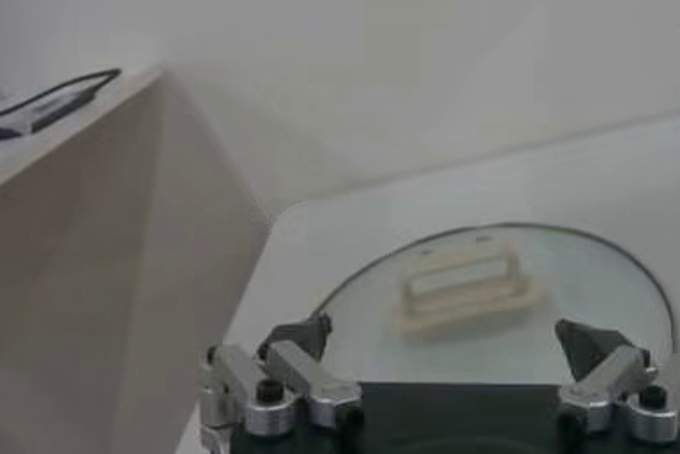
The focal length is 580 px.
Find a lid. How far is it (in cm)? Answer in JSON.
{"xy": [445, 315], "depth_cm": 40.0}
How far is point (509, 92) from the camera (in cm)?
65.0
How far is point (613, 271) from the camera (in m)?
0.444
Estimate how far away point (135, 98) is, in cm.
64.9
